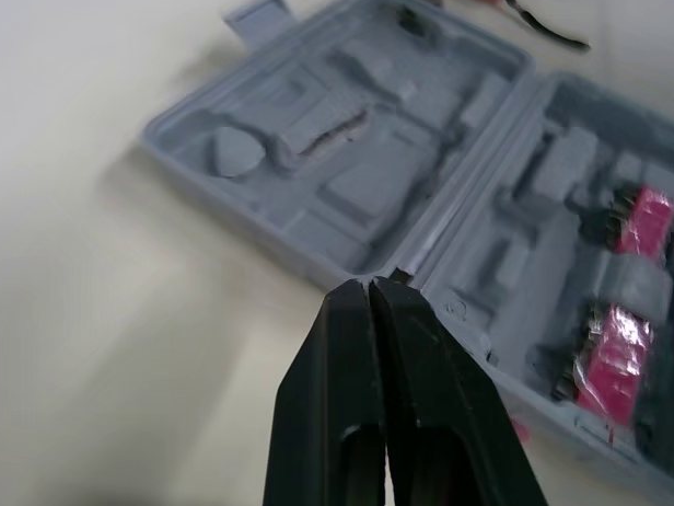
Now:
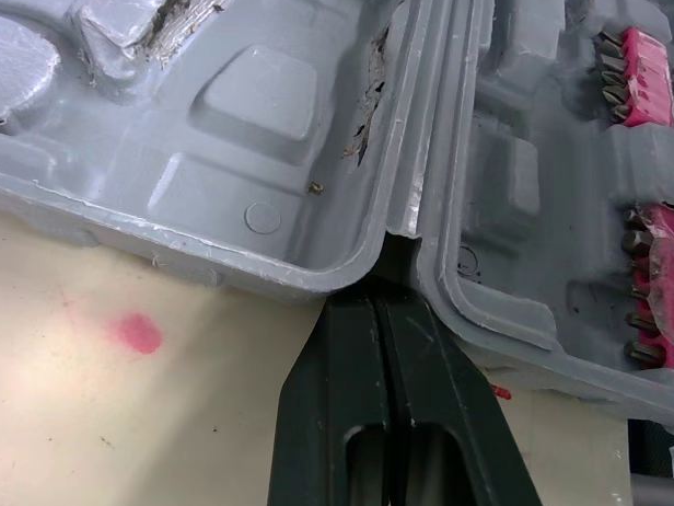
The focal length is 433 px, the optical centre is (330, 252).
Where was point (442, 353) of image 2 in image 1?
on the gripper
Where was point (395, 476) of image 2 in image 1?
on the gripper
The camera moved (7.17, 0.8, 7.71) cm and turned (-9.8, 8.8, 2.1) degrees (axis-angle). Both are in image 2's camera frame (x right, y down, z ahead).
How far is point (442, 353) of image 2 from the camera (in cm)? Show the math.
Same point in image 1: it moves with the camera, so can't triangulate
Depth by eye ≈ 6.6 cm
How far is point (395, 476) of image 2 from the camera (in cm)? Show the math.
Same point in image 1: it moves with the camera, so can't triangulate
Depth by eye ≈ 6.1 cm
